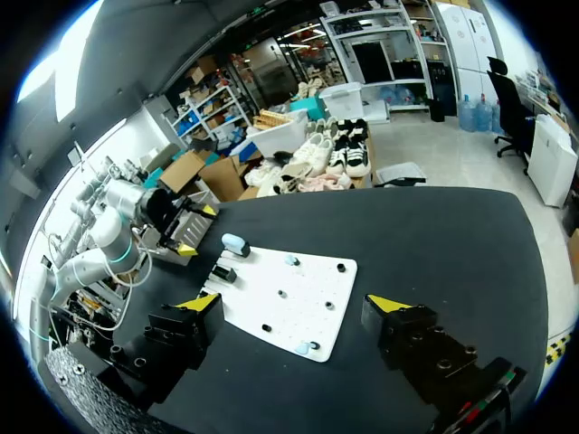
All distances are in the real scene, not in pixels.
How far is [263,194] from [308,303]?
801mm

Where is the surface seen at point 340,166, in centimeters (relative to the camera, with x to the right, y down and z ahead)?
(21.8, -28.0, 83.8)

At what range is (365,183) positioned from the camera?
827 mm

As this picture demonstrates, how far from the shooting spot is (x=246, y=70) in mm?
2554

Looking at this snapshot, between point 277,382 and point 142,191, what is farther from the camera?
point 142,191

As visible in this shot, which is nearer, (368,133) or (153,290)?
(153,290)

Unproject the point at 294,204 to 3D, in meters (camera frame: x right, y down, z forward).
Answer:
(0.002, -0.053, 0.447)

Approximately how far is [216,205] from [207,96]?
3.688m

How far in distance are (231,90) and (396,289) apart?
3.709 meters

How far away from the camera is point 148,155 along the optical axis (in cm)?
319.1

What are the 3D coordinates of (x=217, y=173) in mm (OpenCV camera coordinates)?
(-688, -489, 1585)

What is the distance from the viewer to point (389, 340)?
0.067m

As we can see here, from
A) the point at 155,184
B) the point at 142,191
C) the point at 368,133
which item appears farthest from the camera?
the point at 155,184

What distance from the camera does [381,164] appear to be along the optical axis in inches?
65.84

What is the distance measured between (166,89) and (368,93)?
4810 mm

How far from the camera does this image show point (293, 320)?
25.5 cm

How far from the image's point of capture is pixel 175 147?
2994mm

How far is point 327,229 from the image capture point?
357mm

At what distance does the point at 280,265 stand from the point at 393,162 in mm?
1776

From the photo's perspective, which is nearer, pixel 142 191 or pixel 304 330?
pixel 304 330

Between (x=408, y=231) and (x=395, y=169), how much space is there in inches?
56.11

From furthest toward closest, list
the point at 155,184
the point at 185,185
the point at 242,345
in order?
the point at 155,184 > the point at 185,185 > the point at 242,345

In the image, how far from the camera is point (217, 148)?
134.75 inches
